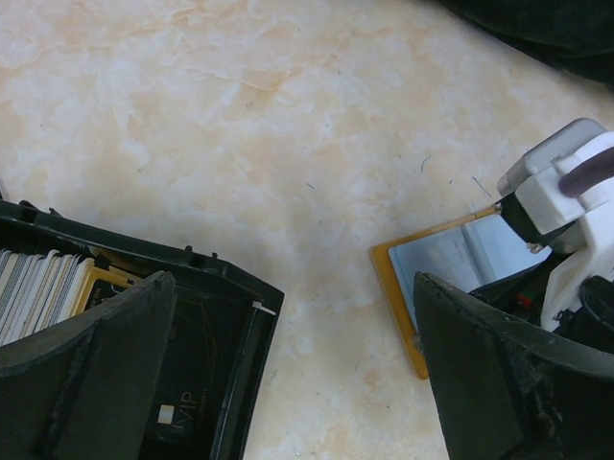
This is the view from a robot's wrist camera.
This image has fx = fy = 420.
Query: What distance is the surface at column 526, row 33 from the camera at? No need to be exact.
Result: 37 centimeters
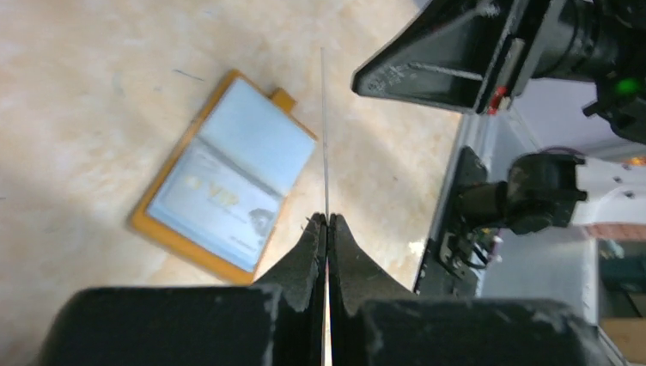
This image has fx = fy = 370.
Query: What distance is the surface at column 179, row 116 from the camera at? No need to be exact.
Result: 29 centimeters
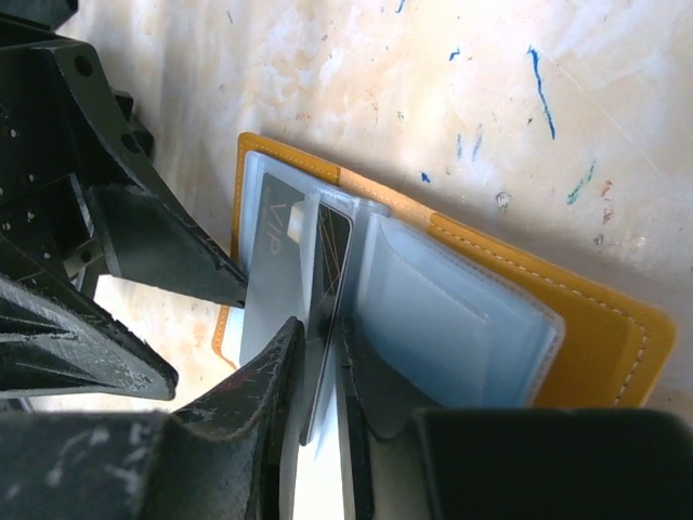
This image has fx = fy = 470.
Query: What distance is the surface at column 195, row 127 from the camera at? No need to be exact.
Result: 23 centimeters
